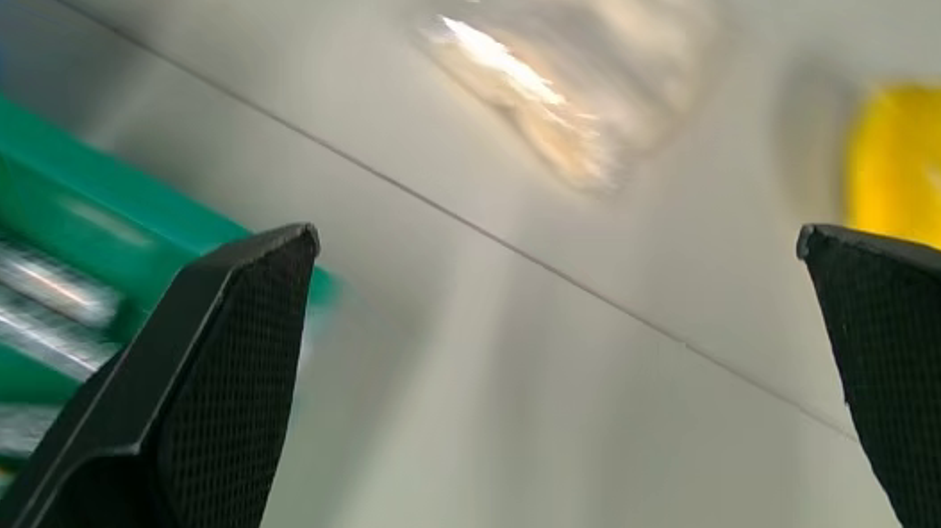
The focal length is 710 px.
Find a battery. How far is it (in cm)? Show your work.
Location: (31, 272)
Endpoints: (23, 295), (43, 253)
Apparent size = √((43 - 23)² + (295 - 253)²) = 47 px
Actual size ≈ 1.3 cm
Distance = focal length · actual size / apparent size = 710 · 1.3 / 47 = 19.6 cm
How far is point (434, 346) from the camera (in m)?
0.253
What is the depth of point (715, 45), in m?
0.367
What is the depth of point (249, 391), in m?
0.074
